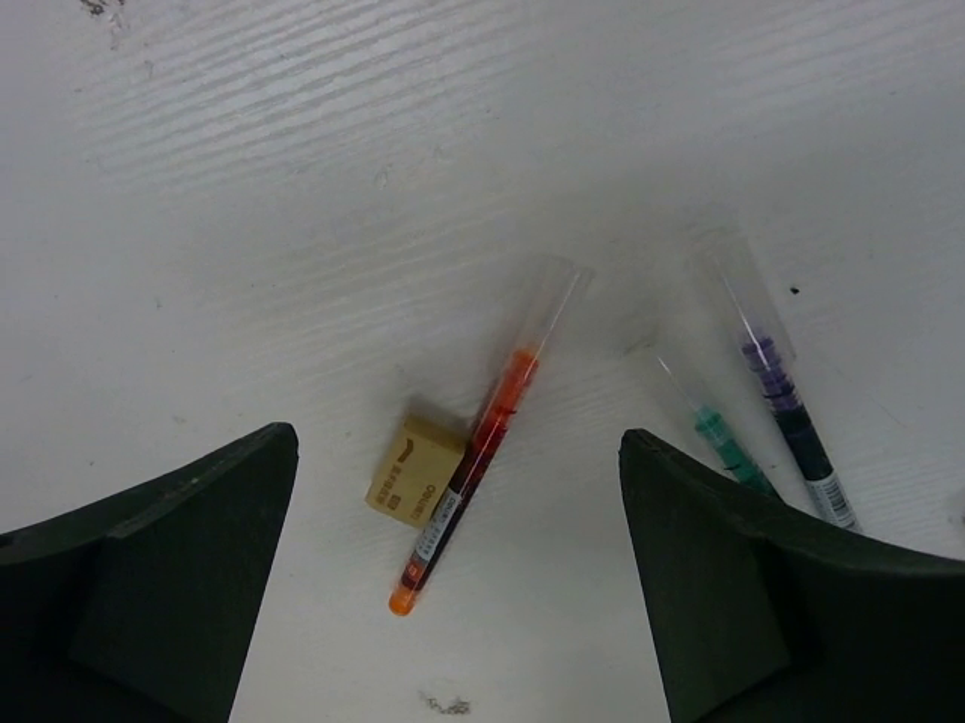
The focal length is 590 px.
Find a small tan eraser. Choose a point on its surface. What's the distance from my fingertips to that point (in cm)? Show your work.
Where the fingertips would meet: at (454, 438), depth ~ 14.9 cm
Small tan eraser: at (424, 455), depth ~ 18.7 cm
Ahead = object depth - fingertip depth = 18.7 - 14.9 = 3.8 cm
Right of the fingertips ~ -1.1 cm
Down from the fingertips ~ 1.0 cm
Distance = sqrt(ahead**2 + right**2 + down**2) = sqrt(3.8**2 + (-1.1)**2 + 1.0**2) = 4.1 cm
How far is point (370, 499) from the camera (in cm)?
19.4
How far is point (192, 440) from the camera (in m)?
0.202
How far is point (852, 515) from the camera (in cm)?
19.4
